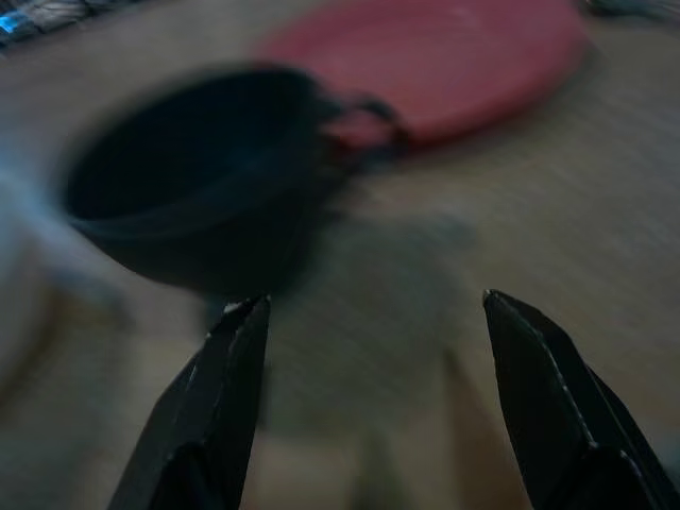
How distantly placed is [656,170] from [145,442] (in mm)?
212

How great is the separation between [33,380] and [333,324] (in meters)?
0.119

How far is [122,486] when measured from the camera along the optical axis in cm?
5.9

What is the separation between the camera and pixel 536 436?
0.081m

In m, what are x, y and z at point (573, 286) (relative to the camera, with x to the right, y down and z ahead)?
(0.078, 0.011, 0.155)

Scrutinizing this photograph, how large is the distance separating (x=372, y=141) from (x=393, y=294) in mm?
88

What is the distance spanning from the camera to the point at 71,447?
147mm

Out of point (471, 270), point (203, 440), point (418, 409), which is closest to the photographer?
point (203, 440)

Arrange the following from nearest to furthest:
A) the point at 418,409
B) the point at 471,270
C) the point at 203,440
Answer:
the point at 203,440 < the point at 418,409 < the point at 471,270

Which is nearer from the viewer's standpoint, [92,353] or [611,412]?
[611,412]

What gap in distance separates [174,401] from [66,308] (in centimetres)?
15.5

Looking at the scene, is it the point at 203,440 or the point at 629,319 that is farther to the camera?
the point at 629,319

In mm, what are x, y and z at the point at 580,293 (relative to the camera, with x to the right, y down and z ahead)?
(79, 13, 153)

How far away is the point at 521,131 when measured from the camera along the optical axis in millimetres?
224

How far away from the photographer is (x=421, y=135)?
228mm

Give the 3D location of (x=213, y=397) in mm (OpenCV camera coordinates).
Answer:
(-22, 23, 71)

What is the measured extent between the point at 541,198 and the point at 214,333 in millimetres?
155

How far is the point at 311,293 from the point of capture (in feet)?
0.571

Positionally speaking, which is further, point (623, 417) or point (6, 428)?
point (6, 428)

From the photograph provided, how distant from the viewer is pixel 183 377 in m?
0.075

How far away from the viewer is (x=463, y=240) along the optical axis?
180mm

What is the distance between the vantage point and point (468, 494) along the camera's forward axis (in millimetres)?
117
